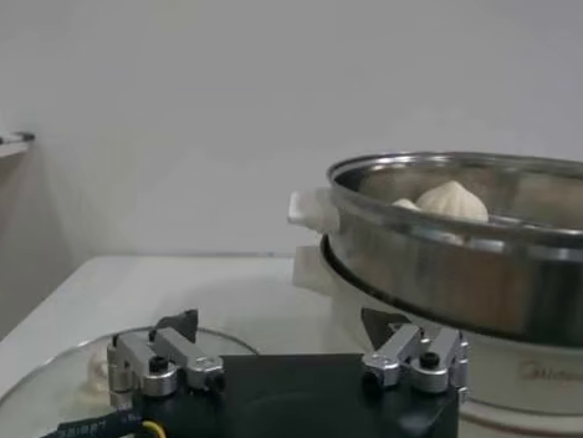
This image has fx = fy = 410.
Input: I'm curious how wide the white handle at (x=312, y=210) is. Use centimeters. Leave out the unit.
Output: 4.3
Input: What's the range from the camera to the white handle at (x=312, y=210)? Use centimeters. Leave out the unit.
Output: 35.1
